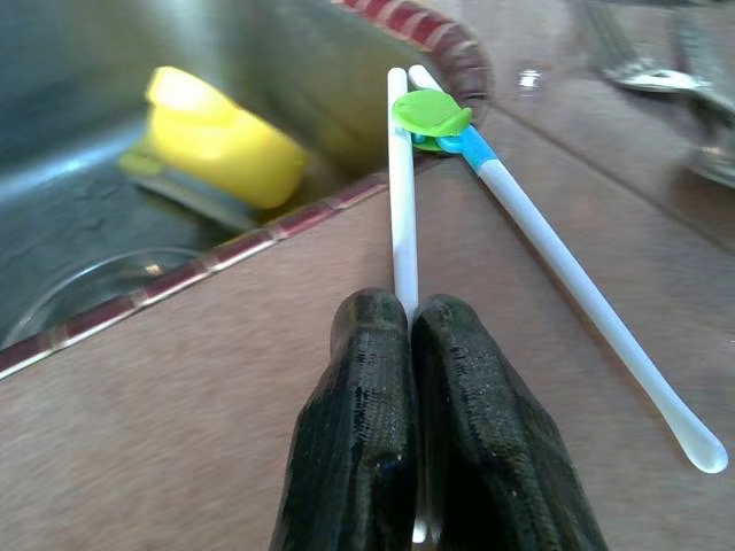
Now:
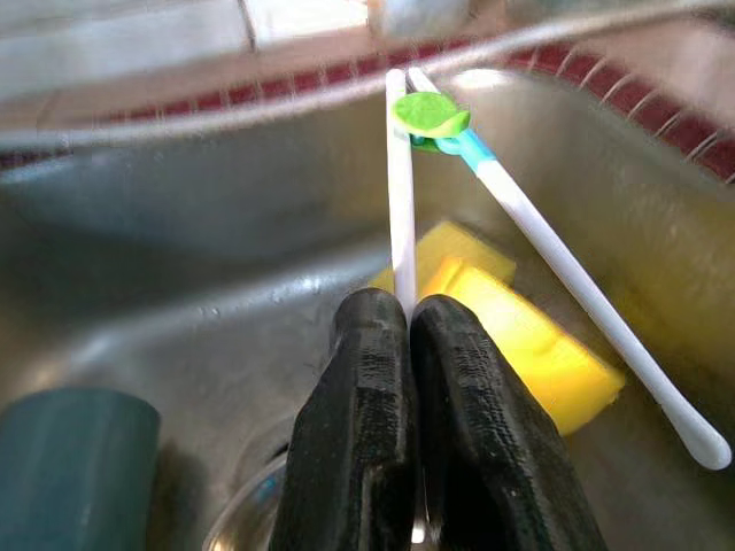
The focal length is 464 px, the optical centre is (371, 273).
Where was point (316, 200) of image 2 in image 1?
[57, 79]
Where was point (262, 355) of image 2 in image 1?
[40, 231]
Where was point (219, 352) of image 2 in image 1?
out of view
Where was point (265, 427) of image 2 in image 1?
[54, 280]
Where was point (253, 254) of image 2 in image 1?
[5, 140]
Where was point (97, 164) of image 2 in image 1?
out of view
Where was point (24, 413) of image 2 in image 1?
out of view
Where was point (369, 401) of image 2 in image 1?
on the gripper
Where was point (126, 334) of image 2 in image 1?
out of view
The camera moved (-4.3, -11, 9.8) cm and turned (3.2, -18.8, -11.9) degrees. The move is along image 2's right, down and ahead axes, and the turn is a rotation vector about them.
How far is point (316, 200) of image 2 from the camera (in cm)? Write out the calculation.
In image 1: (57, 79)
Lens distortion: small
Corrected for the turn = (57, 79) rotated by (-3.2, 18.8, 11.9) degrees = (283, 95)
Shift in y = 95 - 200 = -105 px
Pixels from centre = 95 - 273 = -178 px
Depth = (focal length * move down - pixels from centre * move ahead) / shift = (464 * (-11) - (-178) * 9.8) / (-105) = (-5104 - (-1744.4)) / (-105) = -3359.6 / (-105) = 32.0 cm
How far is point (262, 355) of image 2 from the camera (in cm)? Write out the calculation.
In image 1: (40, 231)
Lens distortion: small
Corrected for the turn = (40, 231) rotated by (-3.2, 18.8, 11.9) degrees = (242, 219)
Shift in y = 219 - 355 = -136 px
Pixels from centre = 219 - 273 = -54 px
Depth = (focal length * move down - pixels from centre * move ahead) / shift = (464 * (-11) - (-54) * 9.8) / (-136) = (-5104 - (-529.2)) / (-136) = -4574.8 / (-136) = 33.6 cm
